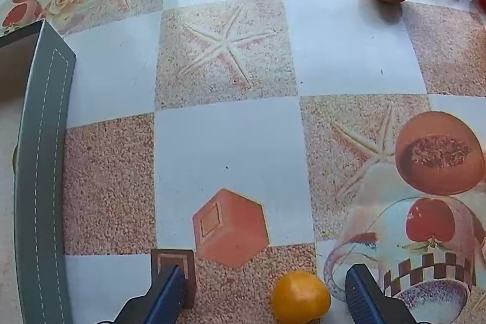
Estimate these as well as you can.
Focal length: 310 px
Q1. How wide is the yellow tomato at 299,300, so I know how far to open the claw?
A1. 0.9 inches

